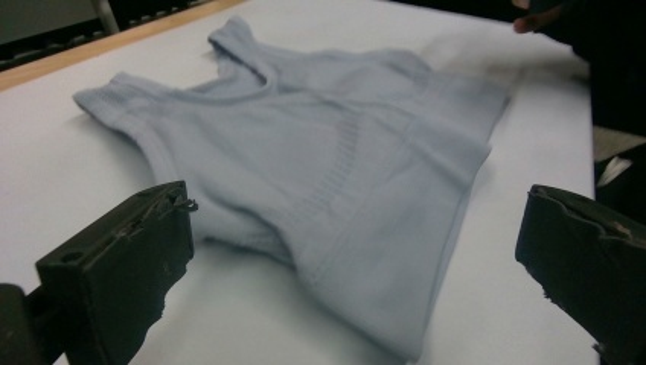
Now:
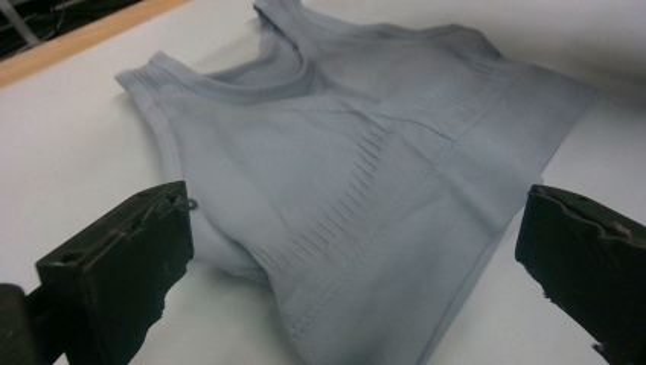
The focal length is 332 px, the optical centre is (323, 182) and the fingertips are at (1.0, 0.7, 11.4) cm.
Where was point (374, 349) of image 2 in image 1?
[390, 289]
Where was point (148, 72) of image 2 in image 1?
[112, 89]
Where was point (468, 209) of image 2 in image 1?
[440, 170]
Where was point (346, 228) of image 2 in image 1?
[342, 190]
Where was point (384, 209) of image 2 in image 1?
[372, 173]
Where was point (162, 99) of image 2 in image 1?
[133, 108]
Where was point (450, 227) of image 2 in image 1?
[428, 185]
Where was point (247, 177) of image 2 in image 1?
[239, 159]
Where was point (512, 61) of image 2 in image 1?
[441, 72]
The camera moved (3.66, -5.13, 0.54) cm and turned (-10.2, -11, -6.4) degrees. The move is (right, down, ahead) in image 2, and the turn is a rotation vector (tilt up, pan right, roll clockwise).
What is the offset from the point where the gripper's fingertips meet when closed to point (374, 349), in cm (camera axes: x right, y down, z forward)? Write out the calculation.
In image 1: (390, 289)
Lens distortion: small
With the camera's turn undone = (390, 289) rotated by (10.2, 11, 6.4) degrees = (446, 241)
Shift in y = 241 - 349 = -108 px
Pixels from centre = 241 - 182 = 59 px
Depth = (focal length * move down - pixels from centre * move ahead) / shift = (332 * (-5.13) - 59 * 0.54) / (-108) = (-1703.16 - 31.86) / (-108) = -1735.02 / (-108) = 16.1 cm
Right of the camera = (x - centre x) * depth / focal length = (374 - 323) * 16.1 / 332 = 2.5 cm
Down from the camera = (y - centre y) * depth / focal length = (349 - 182) * 16.1 / 332 = 8.1 cm
Offset = (right, down, depth) - fingertips = (2.5, 8.1, 16.1) - (1.0, 0.7, 11.4) = (1.5, 7.4, 4.7) cm
Between the fingers? no
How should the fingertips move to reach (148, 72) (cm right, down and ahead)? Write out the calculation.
In image 1: (112, 89)
Lens distortion: small
With the camera's turn undone = (112, 89) rotated by (10.2, 11, 6.4) degrees = (196, 14)
Shift in y = 14 - 72 = -58 px
Pixels from centre = 14 - 182 = -168 px
Depth = (focal length * move down - pixels from centre * move ahead) / shift = (332 * (-5.13) - (-168) * 0.54) / (-58) = (-1703.16 - (-90.72)) / (-58) = -1612.44 / (-58) = 27.8 cm
Right of the camera ~ -14.8 cm
Down from the camera ~ -9.4 cm
Offset = (right, down, depth) - fingertips = (-14.8, -9.4, 27.8) - (1.0, 0.7, 11.4) = (-15.8, -10.1, 16.4) cm
Between the fingers? no
